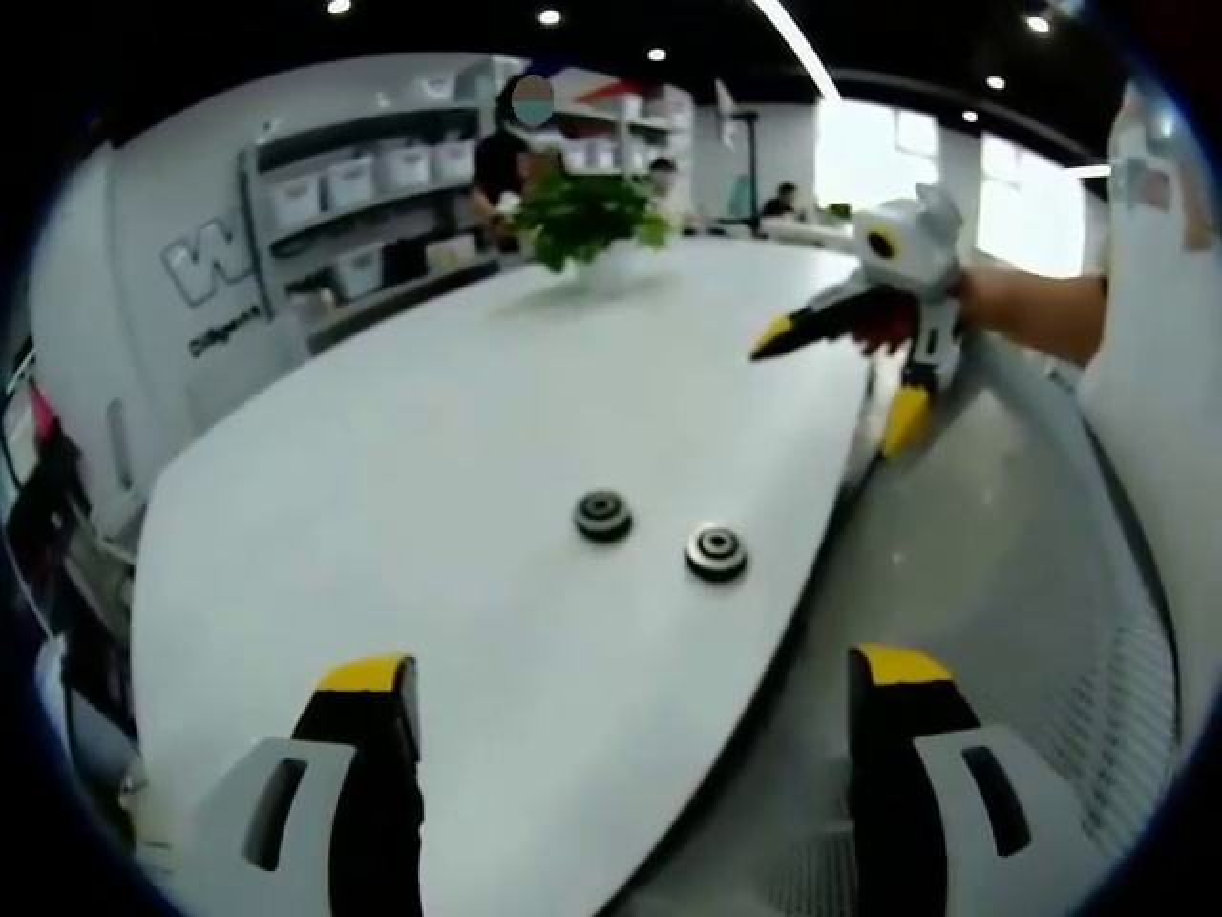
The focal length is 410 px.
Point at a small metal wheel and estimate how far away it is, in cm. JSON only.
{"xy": [715, 549], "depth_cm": 27.0}
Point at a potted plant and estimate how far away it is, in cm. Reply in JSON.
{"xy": [583, 220], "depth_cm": 73.1}
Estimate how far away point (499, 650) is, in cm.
24.0
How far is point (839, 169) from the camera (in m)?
3.190
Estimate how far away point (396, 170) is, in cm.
142.1
